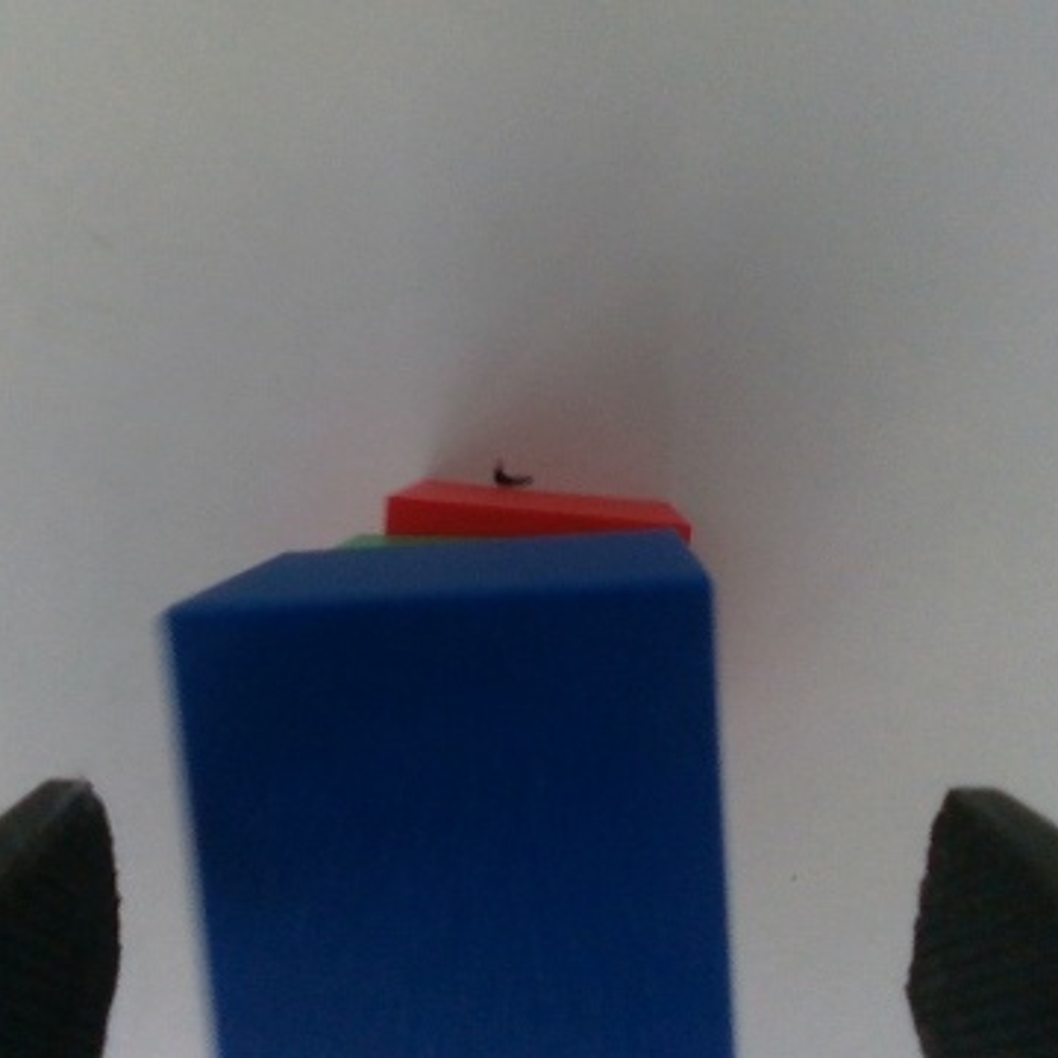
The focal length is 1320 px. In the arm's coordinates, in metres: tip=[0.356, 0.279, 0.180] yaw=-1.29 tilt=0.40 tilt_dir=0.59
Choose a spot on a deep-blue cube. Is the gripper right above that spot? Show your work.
Deep-blue cube: pixel (451, 695)
Going straight down, the gripper lands at: (520, 843)
Offset right in the image ≈ -0.007 m
Offset up in the image ≈ 0.016 m
Image right, in the arm's axes = (cos(yaw), sin(yaw)) = (cos(-1.29), sin(-1.29)) = (0.277, -0.961)
Image up, in the arm's axes = (-sin(yaw), cos(yaw)) = (0.961, 0.277)
Move = offset right × image right + offset up × image up = -0.007 × (0.277, -0.961) + 0.016 × (0.961, 0.277) = (0.013, 0.011) m
Target = tip + move = (0.356, 0.279) + (0.013, 0.011) = (0.369, 0.290) m
Distance to move = √(0.013² + 0.011²) = 0.017 m
Lined up (within 0.02 m)? 0.017 < 0.02, so yes
